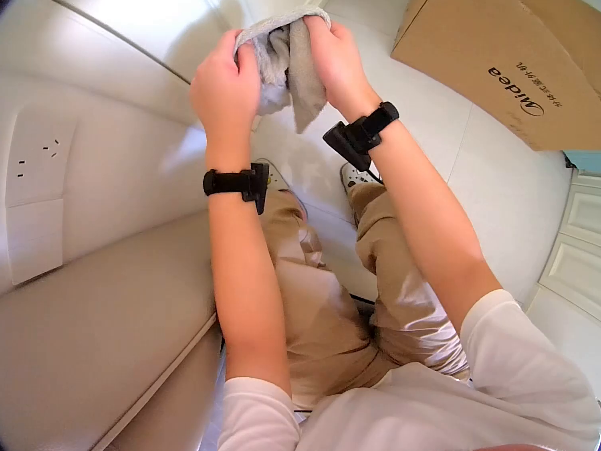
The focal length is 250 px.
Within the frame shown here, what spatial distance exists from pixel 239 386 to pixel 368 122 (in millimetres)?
326

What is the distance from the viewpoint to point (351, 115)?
248mm

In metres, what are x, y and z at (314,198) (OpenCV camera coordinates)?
(0.080, -0.153, 1.368)

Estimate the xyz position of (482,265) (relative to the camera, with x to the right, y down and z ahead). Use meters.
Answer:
(0.212, 0.046, 0.228)

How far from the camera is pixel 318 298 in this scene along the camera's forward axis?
35.5cm

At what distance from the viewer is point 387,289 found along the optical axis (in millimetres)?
368

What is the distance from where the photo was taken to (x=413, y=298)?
0.331 m

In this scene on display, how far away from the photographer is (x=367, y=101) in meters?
0.230

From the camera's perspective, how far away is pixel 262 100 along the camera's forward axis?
0.976ft

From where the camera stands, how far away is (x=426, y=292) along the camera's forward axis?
317 mm

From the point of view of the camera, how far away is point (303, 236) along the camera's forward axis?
40.9 cm

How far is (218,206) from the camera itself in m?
0.259

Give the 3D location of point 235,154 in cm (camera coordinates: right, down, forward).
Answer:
(-7.0, -7.6, 25.1)
